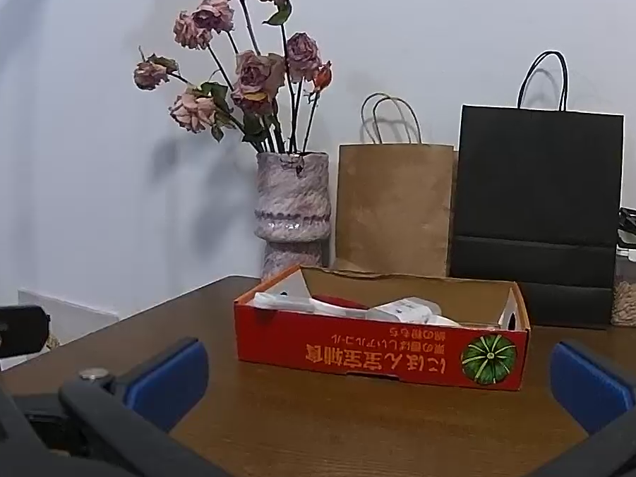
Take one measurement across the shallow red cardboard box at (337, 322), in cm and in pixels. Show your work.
Actual size: about 32.7 cm
Endpoints: (233, 314), (529, 339)
Size in pixels = sqrt((529 - 233)^2 + (339 - 314)^2) = 297 px
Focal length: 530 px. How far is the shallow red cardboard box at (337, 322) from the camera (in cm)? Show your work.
Distance from the camera = focal length * actual size / size in pixels = 530 * 32.7 / 297 = 58.4 cm
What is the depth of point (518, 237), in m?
0.771
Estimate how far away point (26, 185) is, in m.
1.184
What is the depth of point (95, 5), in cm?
107.0
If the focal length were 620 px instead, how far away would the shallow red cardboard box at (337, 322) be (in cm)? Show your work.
Distance from the camera = focal length * actual size / size in pixels = 620 * 32.7 / 297 = 68.3 cm
